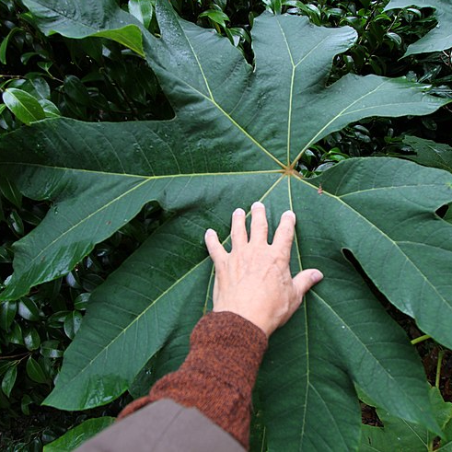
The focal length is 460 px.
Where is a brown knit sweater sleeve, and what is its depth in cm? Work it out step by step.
Pixel: (216, 373)
Opposite edges: (192, 406), (249, 323)
Size in the image = sqrt((249 - 192)^2 + (406 - 323)^2) = 101 px
Physical size: about 10.5 cm
Distance = focal length * physical size / size in the image = 460 * 10.5 / 101 = 47.8 cm
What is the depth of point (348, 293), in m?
0.615
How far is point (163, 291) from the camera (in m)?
0.622
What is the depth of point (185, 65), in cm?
69.1
